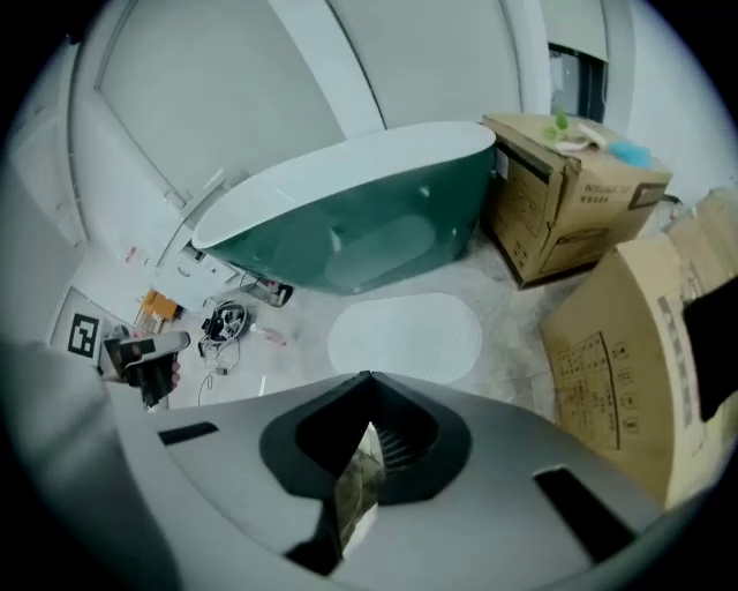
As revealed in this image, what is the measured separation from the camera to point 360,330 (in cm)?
92.1

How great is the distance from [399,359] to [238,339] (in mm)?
1283

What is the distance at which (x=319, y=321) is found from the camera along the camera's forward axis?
1.037 m

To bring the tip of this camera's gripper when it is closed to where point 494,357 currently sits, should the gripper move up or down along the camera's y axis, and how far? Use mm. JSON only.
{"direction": "down", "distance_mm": 251}

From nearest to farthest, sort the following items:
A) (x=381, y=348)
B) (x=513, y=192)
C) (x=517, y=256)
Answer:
(x=513, y=192)
(x=517, y=256)
(x=381, y=348)

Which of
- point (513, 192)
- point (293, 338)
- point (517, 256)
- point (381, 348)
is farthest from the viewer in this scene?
point (293, 338)

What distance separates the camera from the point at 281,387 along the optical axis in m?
0.871

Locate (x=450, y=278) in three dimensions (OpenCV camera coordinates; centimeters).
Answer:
(43.0, -4.5, 91.1)

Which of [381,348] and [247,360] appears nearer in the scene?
[381,348]

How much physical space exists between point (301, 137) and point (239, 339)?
1547 mm

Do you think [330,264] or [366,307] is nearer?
[330,264]

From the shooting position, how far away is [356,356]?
0.850 meters

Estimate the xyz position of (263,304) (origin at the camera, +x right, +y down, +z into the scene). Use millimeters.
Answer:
(-887, 141, 1304)

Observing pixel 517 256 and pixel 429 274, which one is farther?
pixel 429 274

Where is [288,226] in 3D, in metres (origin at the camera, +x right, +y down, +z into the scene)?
(-0.254, -0.185, 0.495)

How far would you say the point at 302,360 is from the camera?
927 mm

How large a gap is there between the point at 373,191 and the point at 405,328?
638 millimetres

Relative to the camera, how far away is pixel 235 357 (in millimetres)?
1102

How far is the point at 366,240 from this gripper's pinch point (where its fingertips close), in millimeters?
556

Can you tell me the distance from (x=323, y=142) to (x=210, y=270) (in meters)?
1.192

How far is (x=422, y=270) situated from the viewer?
0.889m

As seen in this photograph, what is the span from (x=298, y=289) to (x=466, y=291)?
1.121 metres

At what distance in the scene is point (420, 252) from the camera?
739 mm

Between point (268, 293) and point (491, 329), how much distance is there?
4.523ft

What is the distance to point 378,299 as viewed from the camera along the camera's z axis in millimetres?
989

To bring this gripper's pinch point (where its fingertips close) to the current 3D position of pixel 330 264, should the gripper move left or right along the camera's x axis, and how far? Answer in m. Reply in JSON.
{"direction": "left", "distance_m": 0.161}

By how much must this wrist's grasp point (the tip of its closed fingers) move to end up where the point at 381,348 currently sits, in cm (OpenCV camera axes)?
(5.4, 24.7, 72.7)
